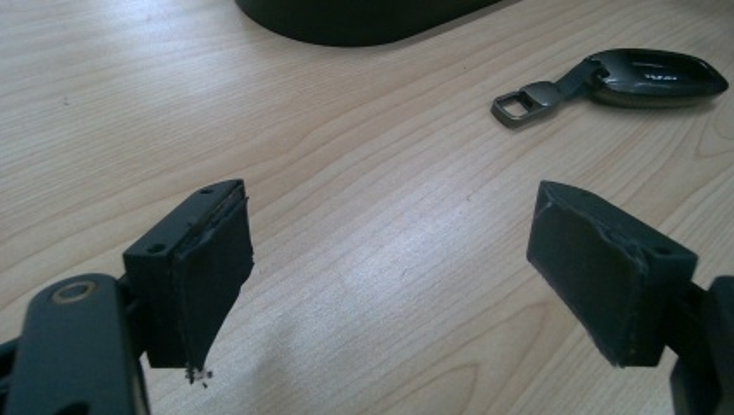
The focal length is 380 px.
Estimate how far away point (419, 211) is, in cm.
16.7
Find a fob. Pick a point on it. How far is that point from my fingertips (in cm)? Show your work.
Where the fingertips would meet: at (383, 191), depth ≈ 10.8 cm
Fob: at (630, 78), depth ≈ 21.0 cm
Ahead = object depth - fingertip depth = 21.0 - 10.8 = 10.2 cm
Right of the fingertips ≈ 14.4 cm
Down from the fingertips ≈ -6.8 cm
Straight-line distance = √(ahead² + right² + down²) = √(10.2² + 14.4² + (-6.8)²) = 18.9 cm
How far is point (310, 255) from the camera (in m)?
0.15
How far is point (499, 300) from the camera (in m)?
0.15
